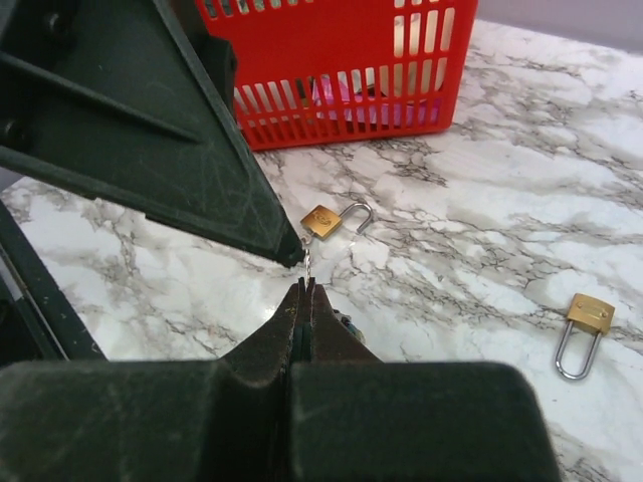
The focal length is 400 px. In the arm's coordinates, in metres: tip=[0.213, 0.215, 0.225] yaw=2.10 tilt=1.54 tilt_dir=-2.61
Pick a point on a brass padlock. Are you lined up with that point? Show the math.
Brass padlock: at (590, 313)
Going straight down, the gripper lands at: (308, 295)
Error right in the image ≈ 0.190 m
Error up in the image ≈ 0.073 m, after correcting for the viewing angle (in raw pixels, the point is below the landing spot)
Image right, in the arm's axes = (cos(yaw), sin(yaw)) = (cos(2.10), sin(2.10)) = (-0.505, 0.863)
Image up, in the arm's axes = (-sin(yaw), cos(yaw)) = (-0.863, -0.505)
Move = error right * image right + error up * image up = 0.190 * (-0.505, 0.863) + 0.073 * (-0.863, -0.505) = (-0.159, 0.127) m
New position = tip + move = (0.213, 0.215) + (-0.159, 0.127) = (0.054, 0.342) m
Length of the move = sqrt((-0.159)^2 + 0.127^2) = 0.203 m
Lined up (within 0.02 m)? 0.203 >= 0.02, so no
